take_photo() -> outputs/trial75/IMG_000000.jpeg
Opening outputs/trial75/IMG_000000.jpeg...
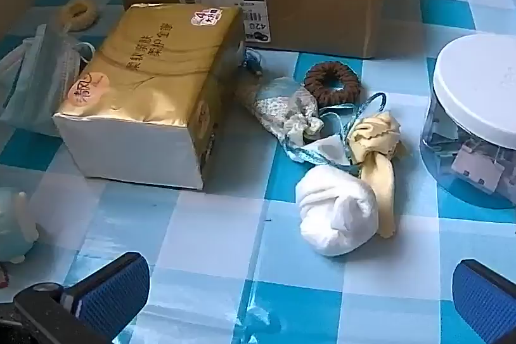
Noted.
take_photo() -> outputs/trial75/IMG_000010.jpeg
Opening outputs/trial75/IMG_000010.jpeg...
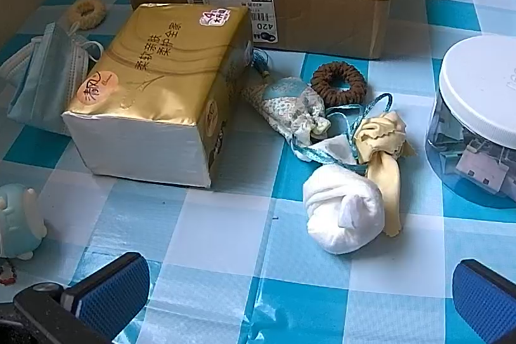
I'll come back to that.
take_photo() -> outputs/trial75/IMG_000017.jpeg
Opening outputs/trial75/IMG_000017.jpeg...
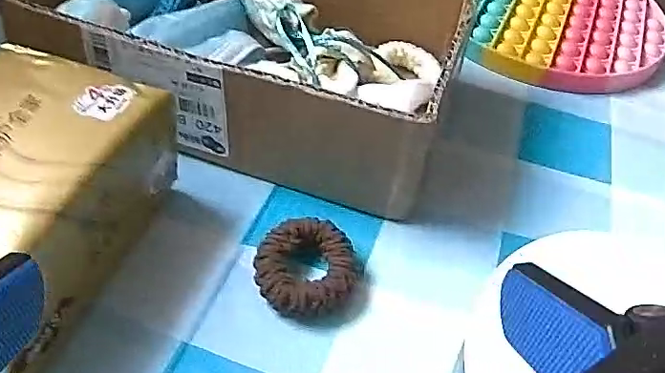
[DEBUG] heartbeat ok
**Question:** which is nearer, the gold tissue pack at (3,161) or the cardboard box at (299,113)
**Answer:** gold tissue pack

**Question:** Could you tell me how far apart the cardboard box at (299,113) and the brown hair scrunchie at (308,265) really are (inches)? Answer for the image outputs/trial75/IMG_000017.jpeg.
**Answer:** 2.6

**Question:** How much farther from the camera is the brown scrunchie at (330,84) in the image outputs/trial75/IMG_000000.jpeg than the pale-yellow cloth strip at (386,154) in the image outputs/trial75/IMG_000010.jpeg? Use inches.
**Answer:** 2.9

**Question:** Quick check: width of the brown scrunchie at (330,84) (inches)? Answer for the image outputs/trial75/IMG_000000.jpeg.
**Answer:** 1.7

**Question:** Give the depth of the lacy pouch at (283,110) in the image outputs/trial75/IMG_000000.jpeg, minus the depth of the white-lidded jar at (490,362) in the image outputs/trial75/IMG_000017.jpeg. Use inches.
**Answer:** 5.0

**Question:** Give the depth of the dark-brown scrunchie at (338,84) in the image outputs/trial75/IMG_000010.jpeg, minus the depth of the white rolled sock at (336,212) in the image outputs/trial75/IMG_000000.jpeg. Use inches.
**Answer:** 4.9

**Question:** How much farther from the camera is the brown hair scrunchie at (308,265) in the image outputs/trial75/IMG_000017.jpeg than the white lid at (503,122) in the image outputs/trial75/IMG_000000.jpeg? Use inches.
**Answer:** 2.0

